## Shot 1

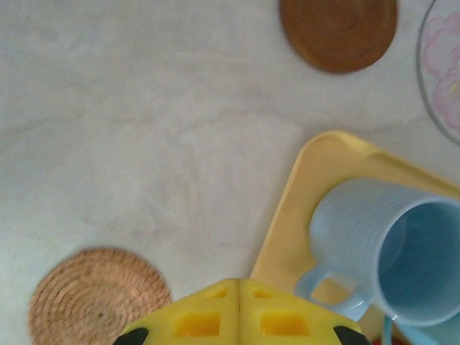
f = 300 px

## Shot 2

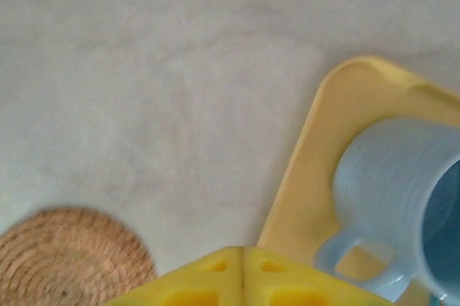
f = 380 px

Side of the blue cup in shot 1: right.
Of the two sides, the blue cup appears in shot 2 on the right.
